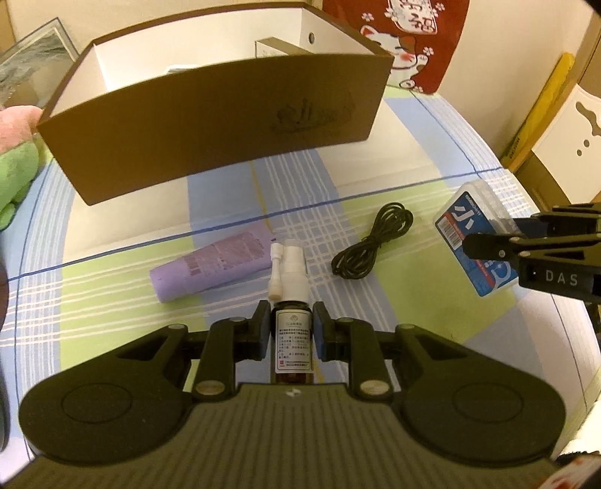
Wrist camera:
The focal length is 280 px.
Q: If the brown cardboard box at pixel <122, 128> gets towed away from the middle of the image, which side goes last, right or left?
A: Right.
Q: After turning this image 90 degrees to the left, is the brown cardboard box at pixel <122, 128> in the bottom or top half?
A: Bottom.
